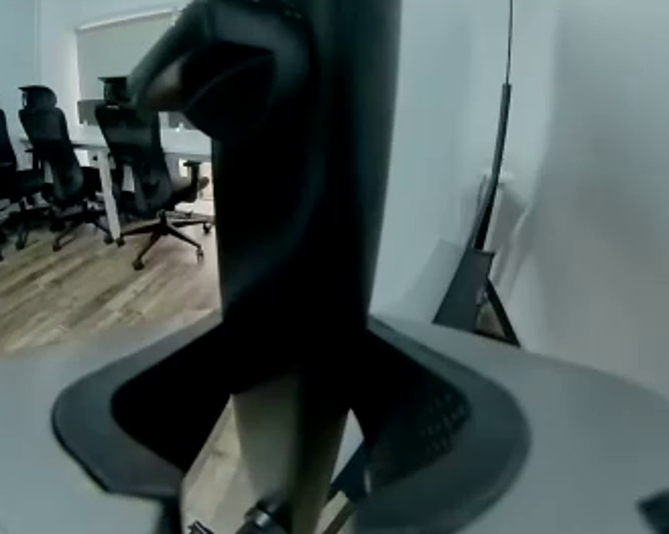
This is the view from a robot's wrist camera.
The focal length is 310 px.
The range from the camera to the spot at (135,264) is 173 cm.
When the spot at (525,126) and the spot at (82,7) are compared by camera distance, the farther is the spot at (82,7).
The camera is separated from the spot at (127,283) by 163 cm.
